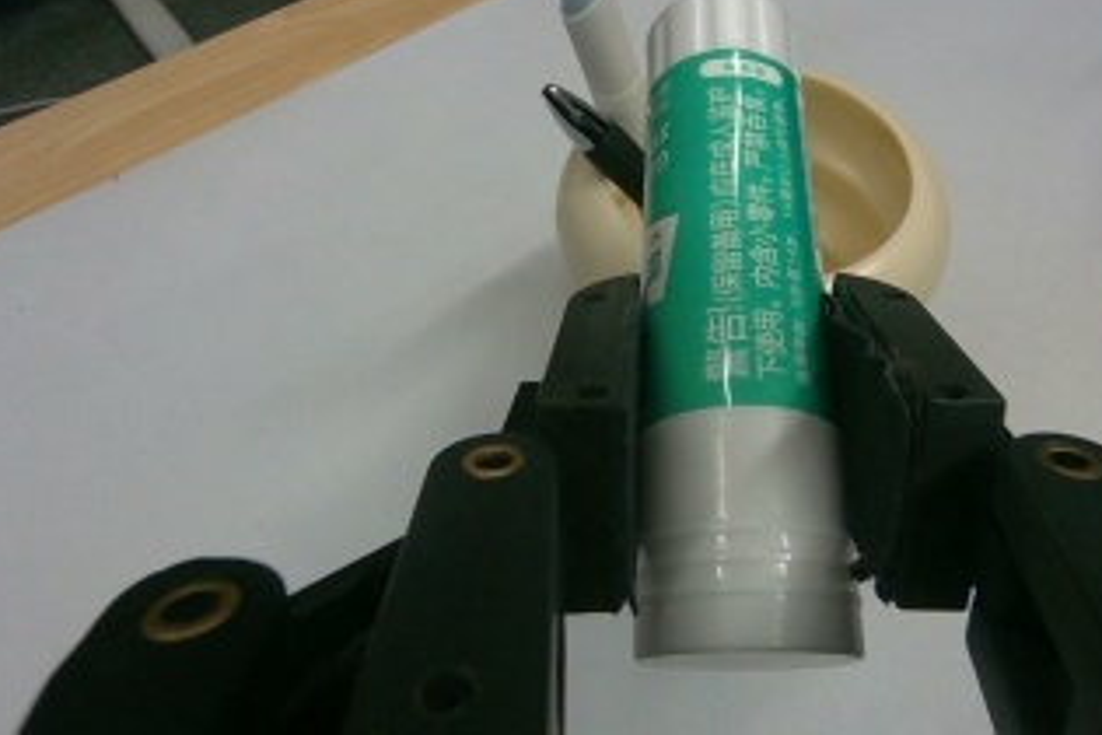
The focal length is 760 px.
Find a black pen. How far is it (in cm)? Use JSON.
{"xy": [610, 148], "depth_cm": 17.9}
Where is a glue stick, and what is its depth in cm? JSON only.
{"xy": [750, 603], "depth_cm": 7.7}
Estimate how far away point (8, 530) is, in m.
0.234
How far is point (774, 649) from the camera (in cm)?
7.6
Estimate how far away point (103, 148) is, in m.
0.357
